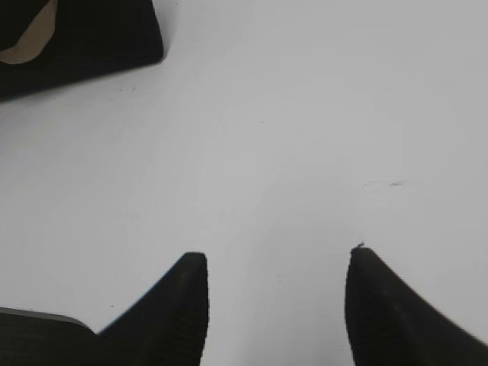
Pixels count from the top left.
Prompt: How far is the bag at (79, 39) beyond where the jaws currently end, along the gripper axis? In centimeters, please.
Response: ~33.9 cm.

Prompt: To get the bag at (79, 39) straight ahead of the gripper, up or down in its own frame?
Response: Up.

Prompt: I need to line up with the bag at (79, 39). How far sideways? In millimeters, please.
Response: 181 mm to the left.

